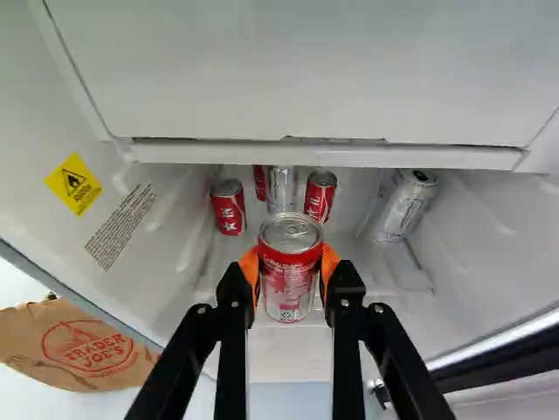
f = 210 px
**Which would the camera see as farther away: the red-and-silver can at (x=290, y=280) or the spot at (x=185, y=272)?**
the spot at (x=185, y=272)

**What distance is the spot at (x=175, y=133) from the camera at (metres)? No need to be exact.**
About 0.15 metres.

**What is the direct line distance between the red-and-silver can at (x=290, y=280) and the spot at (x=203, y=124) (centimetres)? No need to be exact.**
Somewhere around 14 centimetres.

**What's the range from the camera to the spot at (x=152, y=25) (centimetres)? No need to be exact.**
Maybe 10 centimetres.

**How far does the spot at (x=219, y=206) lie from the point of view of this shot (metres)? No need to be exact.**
Depth: 0.36 metres.

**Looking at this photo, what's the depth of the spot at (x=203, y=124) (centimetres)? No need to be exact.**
Around 14 centimetres.

